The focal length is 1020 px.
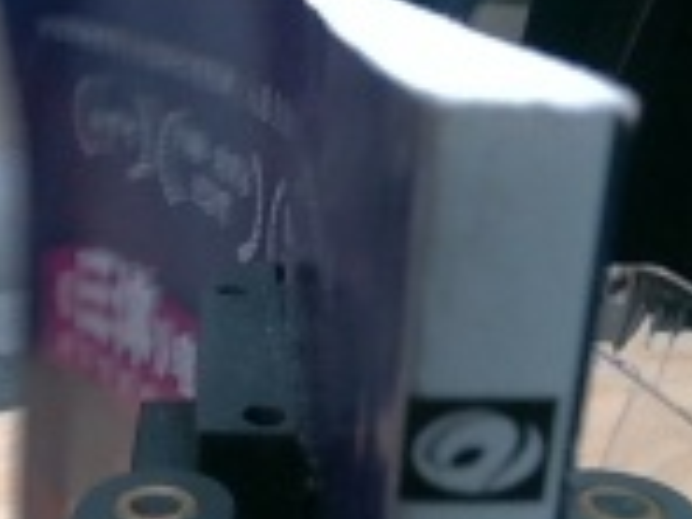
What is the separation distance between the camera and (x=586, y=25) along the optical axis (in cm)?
163.5

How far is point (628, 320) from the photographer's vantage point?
426 millimetres

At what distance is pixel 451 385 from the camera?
2.14 inches

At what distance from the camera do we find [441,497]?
5.7cm

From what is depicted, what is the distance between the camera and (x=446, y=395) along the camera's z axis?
0.055 meters

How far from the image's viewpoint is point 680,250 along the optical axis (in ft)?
5.849

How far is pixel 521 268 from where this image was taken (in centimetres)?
5.3

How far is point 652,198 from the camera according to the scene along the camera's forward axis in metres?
1.715

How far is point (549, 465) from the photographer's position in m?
0.056
